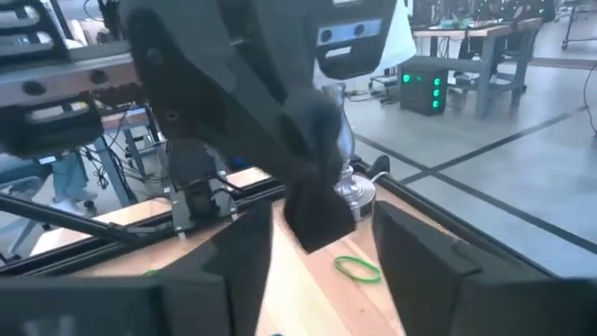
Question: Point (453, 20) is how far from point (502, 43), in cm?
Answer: 85.4 cm.

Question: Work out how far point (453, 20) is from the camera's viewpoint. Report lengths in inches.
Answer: 113.3 in.

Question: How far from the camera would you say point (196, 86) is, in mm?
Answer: 105 mm.

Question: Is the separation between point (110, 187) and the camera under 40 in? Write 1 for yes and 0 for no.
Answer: 0

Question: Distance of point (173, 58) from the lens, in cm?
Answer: 10.0 cm.

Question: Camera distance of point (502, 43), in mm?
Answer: 3290 mm.

